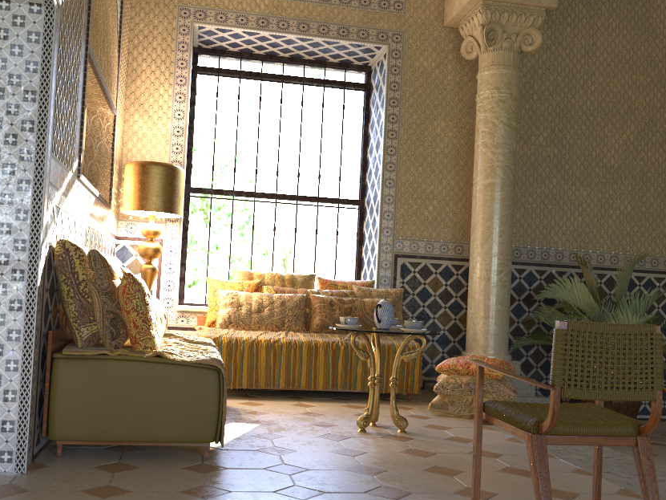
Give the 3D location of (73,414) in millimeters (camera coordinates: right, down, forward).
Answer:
(-1854, 1173, 4979)

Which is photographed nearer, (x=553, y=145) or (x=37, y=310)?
(x=37, y=310)

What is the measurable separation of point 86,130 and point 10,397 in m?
4.27

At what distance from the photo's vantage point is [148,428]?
16.6 ft

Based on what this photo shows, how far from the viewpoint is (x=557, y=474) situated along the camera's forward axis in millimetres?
5434

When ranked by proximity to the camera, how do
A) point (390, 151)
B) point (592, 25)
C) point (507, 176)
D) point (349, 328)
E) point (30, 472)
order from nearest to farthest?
point (30, 472)
point (349, 328)
point (507, 176)
point (390, 151)
point (592, 25)

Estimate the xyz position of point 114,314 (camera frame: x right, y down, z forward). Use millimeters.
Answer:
(-1647, 483, 5283)

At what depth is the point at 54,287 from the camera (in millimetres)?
5393

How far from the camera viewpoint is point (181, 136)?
9.82 meters

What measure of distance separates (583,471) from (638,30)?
8.17 m

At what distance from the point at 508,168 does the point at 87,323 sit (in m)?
6.38

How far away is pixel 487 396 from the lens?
800 centimetres

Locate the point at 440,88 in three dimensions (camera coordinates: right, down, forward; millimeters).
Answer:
(1582, -2374, 10615)

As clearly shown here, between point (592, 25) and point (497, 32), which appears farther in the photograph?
point (592, 25)

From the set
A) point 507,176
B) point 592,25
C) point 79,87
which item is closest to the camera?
point 79,87

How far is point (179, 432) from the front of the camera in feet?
16.8

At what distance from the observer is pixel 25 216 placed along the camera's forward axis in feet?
15.2

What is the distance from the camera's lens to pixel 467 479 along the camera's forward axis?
5.10m

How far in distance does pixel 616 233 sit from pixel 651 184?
0.97m

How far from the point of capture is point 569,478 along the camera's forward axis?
532 centimetres

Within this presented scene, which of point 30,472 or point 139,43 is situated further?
point 139,43

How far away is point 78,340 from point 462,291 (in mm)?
6507

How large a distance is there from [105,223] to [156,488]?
14.8 feet
